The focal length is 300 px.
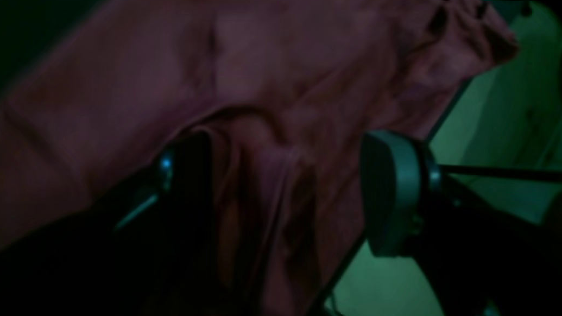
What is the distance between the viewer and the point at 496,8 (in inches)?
9.74

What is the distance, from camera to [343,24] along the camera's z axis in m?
0.179

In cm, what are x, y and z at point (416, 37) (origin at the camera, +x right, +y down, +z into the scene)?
(9.2, -8.2, 19.8)

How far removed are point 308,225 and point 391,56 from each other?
0.126 meters

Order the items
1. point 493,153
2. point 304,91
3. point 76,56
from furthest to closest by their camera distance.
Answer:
point 493,153
point 304,91
point 76,56

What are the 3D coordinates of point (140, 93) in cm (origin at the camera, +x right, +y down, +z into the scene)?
(-6.6, -3.1, 14.4)

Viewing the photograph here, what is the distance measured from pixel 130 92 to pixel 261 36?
6.9 cm

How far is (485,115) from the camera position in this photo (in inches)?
62.17

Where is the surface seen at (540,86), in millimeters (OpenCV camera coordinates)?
(1631, -453, 1775)

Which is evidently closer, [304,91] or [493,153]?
[304,91]

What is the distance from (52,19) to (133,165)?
70 mm

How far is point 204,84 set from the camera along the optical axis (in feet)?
0.503

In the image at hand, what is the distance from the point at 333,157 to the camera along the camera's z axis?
186mm

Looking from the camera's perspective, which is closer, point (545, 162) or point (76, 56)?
point (76, 56)

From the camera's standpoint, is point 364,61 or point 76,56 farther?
point 364,61

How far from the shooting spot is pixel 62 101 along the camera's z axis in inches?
5.17

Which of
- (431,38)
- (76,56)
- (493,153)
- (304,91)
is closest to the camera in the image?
(76,56)

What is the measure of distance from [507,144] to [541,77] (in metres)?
0.528

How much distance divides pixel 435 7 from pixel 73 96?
8.60 inches

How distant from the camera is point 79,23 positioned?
5.24 inches

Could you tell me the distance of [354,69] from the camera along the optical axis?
0.602ft

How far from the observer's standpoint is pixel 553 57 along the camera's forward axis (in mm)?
1816

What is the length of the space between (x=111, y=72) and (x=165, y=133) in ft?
0.116
